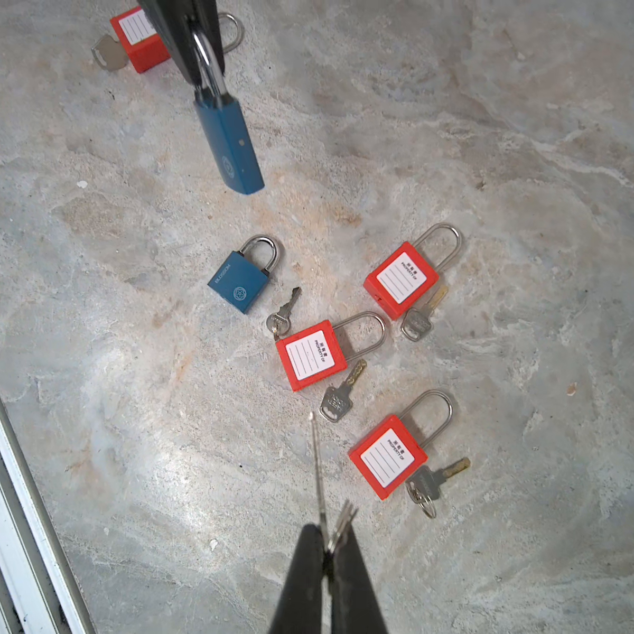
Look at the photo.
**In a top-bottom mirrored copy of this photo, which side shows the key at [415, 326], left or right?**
Right.

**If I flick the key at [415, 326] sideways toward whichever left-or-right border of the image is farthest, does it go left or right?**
Left.

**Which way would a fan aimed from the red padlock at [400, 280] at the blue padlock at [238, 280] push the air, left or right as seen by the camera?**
Left.

